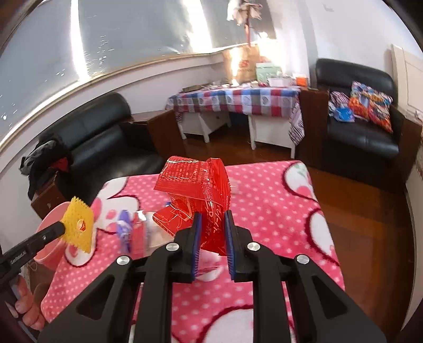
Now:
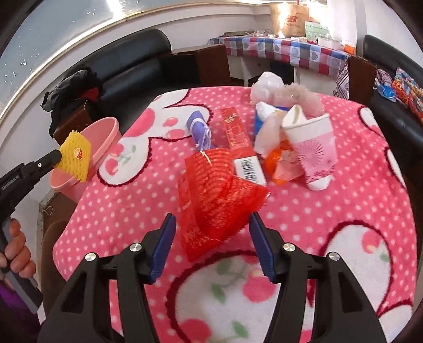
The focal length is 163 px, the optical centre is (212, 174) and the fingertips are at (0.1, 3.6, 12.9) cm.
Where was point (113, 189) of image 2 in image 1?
[75, 268]
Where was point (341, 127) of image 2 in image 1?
[255, 204]
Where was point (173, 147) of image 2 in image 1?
[111, 240]
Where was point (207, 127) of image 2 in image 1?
[127, 228]
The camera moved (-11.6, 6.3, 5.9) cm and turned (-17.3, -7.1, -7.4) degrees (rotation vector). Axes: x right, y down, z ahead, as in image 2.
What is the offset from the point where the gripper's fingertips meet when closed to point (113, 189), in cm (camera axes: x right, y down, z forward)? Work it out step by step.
Match in image 1: (75, 268)
Lens distortion: too large to triangulate
Estimated depth: about 21.5 cm
Right of the camera: about -15.1 cm
Down from the camera: about 2.3 cm
From the fingertips = (right, down, depth) - fingertips = (-15.1, 2.3, 21.5) - (0.1, 3.6, 12.9) = (-15.2, -1.3, 8.6) cm
Between the fingers? no
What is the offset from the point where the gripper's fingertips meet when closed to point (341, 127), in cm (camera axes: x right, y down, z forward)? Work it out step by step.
Match in image 1: (255, 204)
Lens distortion: too large to triangulate
Estimated depth: about 20.7 cm
Right of the camera: about 22.2 cm
Down from the camera: about -8.0 cm
From the fingertips = (right, down, depth) - fingertips = (22.2, -8.0, 20.7) - (0.1, 3.6, 12.9) = (22.1, -11.6, 7.8) cm
Between the fingers? no
